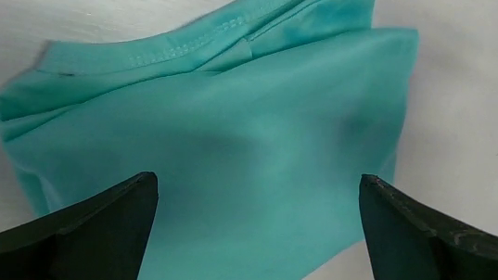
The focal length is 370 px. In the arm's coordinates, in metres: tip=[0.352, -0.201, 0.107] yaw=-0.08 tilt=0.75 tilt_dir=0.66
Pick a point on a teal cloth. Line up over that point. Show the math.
Teal cloth: pixel (259, 108)
Spot straight below the gripper: (191, 131)
Gap right in the picture ≈ 0.042 m
Gap up in the picture ≈ 0.006 m
Picture right, in the arm's axes = (cos(yaw), sin(yaw)) = (cos(-0.08), sin(-0.08)) = (0.997, -0.080)
Picture up, in the arm's axes = (-sin(yaw), cos(yaw)) = (0.080, 0.997)
Move = gap right × picture right + gap up × picture up = 0.042 × (0.997, -0.080) + 0.006 × (0.080, 0.997) = (0.042, 0.003) m
Target = tip + move = (0.352, -0.201) + (0.042, 0.003) = (0.394, -0.198) m
Length of the move = √(0.042² + 0.003²) = 0.042 m
Already lined up (within 0.02 m)? 0.042 ≥ 0.02, so no
